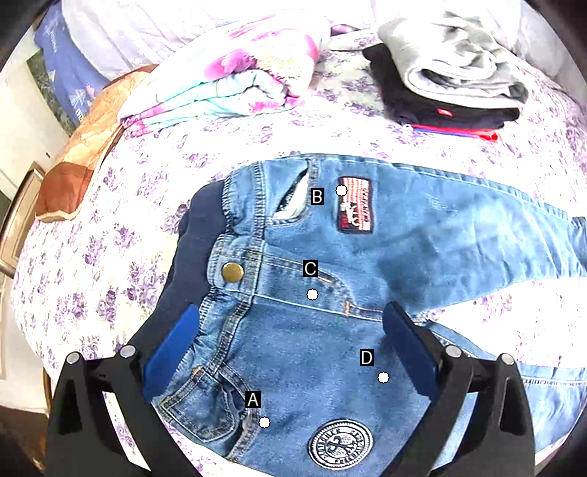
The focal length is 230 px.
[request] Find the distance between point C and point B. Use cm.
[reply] 11.3
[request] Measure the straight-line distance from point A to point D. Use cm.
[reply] 10.0
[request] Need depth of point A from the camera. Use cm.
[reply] 13.4
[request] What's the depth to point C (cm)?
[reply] 17.3
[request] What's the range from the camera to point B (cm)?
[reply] 22.6
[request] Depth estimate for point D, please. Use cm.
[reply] 14.3
